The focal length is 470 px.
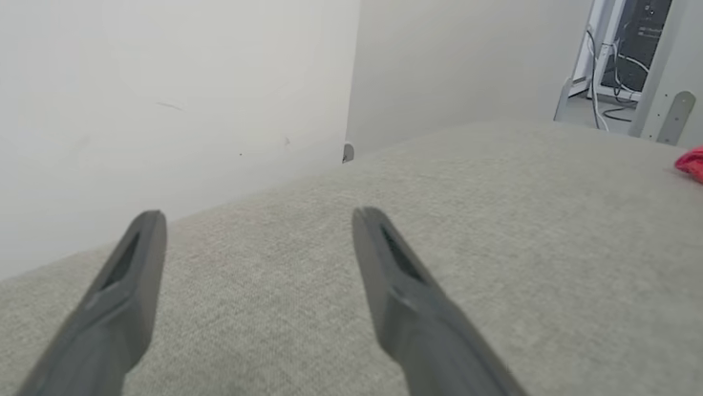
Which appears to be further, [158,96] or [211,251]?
[158,96]

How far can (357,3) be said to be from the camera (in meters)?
0.544

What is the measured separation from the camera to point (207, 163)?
45.9cm

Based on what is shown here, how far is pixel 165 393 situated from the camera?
0.137 m

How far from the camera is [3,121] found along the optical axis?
0.292m

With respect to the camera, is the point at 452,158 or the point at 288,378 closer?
the point at 288,378

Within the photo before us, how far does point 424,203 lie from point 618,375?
0.406ft

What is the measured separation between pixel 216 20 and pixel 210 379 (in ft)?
1.133

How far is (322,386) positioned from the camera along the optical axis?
148mm

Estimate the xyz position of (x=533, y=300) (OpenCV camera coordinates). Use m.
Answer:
(0.068, 0.039, 0.200)

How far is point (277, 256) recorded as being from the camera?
210 mm

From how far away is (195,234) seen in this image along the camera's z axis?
0.727ft

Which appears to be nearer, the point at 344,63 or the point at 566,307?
the point at 566,307

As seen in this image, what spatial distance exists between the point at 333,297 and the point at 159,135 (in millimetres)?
285

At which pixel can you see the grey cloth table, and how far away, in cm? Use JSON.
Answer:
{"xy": [511, 320], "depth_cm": 18.7}

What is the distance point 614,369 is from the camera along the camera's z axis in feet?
0.564

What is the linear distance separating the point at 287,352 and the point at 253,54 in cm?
36.0

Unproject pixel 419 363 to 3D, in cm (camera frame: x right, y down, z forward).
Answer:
(1.0, 2.6, 8.0)
